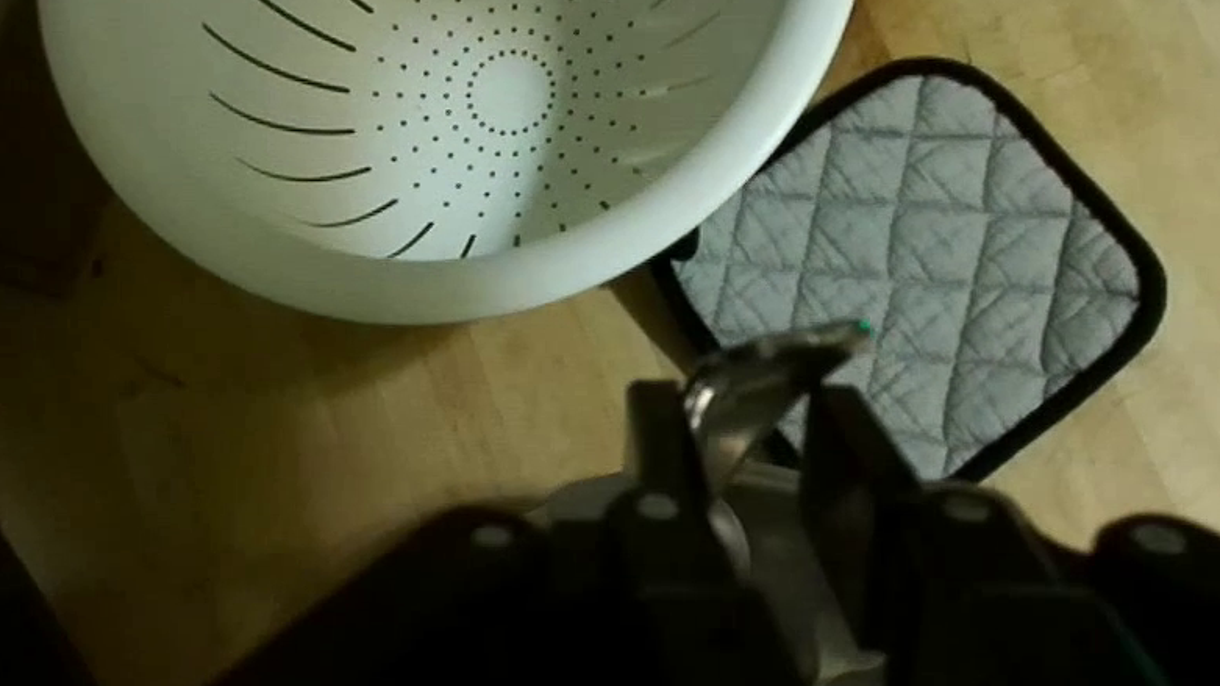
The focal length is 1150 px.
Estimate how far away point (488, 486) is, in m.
0.484
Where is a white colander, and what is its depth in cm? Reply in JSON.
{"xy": [447, 7], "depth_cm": 50.9}
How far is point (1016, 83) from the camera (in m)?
0.478
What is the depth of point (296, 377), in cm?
50.4
